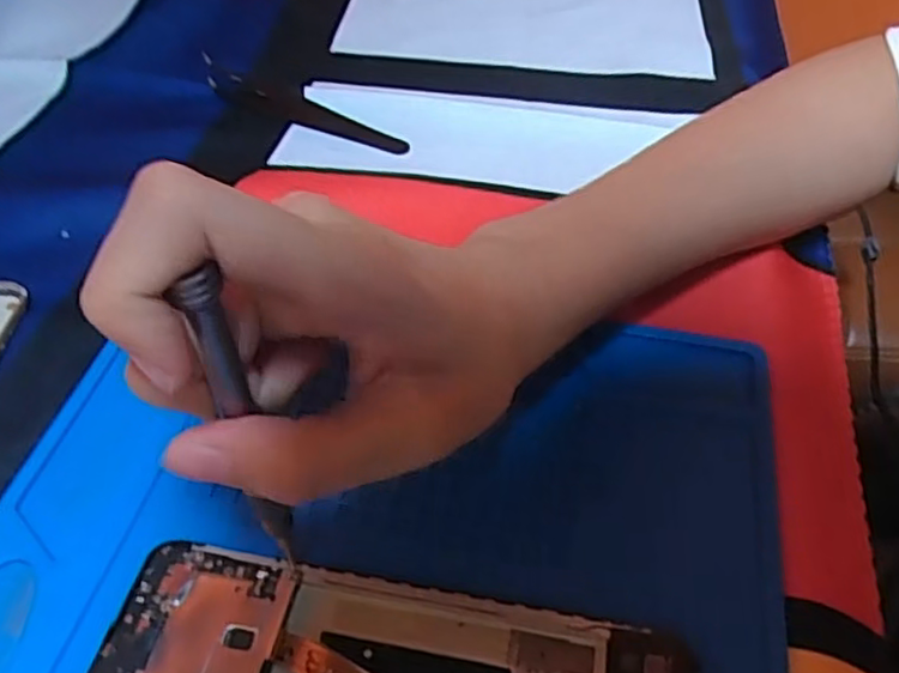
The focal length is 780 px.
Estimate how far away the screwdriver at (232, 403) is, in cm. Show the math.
Edges: (202, 264), (296, 576)
Physical span parallel to the image plane ≈ 7.6 cm
Span in the image = √((296 − 202)² + (576 − 264)²) = 326 px
Distance from the camera = focal length × physical span ÷ span in the image = 780 × 7.6 ÷ 326 = 18.2 cm
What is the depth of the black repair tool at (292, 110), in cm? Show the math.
Edges: (206, 72), (406, 152)
Physical span parallel to the image plane ≈ 10.4 cm
Span in the image = √((406 − 206)² + (152 − 72)²) = 215 px
Distance from the camera = focal length × physical span ÷ span in the image = 780 × 10.4 ÷ 215 = 37.7 cm
